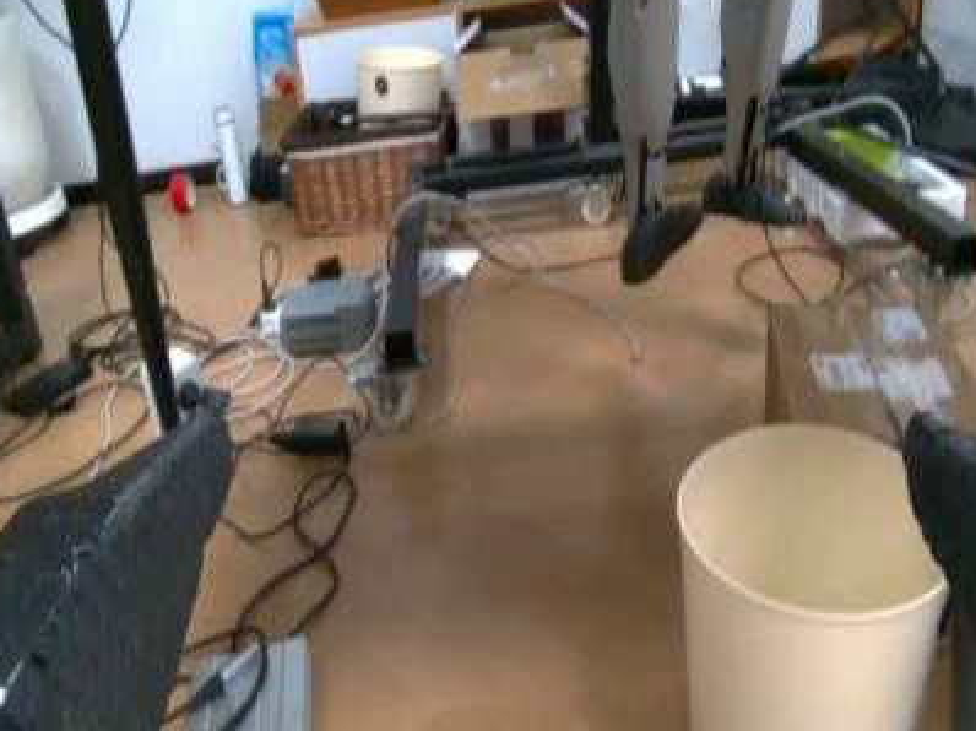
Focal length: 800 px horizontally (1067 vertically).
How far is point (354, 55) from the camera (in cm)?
226.7
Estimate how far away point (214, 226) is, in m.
2.35
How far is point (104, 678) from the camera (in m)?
0.09
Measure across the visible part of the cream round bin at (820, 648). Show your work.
Real size ~ 19.2 cm
Edge pixels: (686, 657), (934, 642)
Size in the image = sqrt((934 - 686)**2 + (657 - 642)**2) = 248 px
